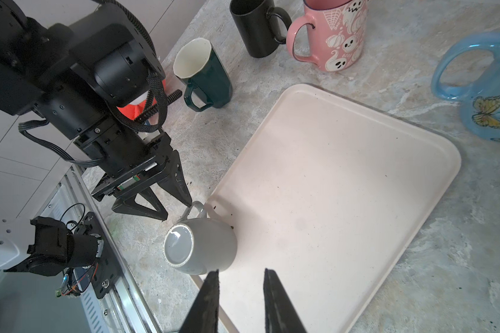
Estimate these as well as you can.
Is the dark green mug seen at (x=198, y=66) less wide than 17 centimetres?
Yes
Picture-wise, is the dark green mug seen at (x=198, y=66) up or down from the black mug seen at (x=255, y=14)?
down
